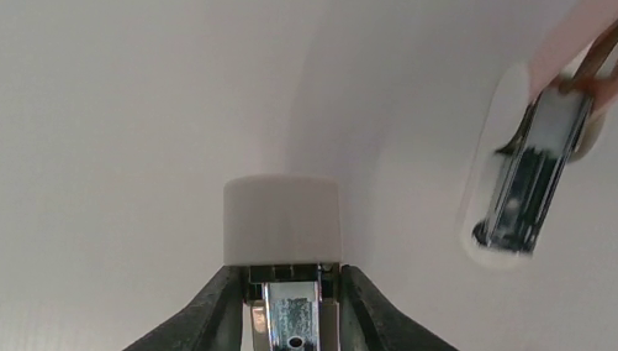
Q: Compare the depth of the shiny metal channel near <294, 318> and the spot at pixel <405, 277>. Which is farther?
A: spot at pixel <405, 277>
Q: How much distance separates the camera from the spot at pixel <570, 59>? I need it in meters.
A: 0.161
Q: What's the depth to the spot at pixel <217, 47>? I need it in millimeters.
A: 178
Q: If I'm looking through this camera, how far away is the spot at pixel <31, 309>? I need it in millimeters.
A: 193
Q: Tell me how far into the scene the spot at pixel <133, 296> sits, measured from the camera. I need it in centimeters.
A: 19.2
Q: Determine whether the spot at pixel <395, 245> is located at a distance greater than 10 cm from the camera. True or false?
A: true
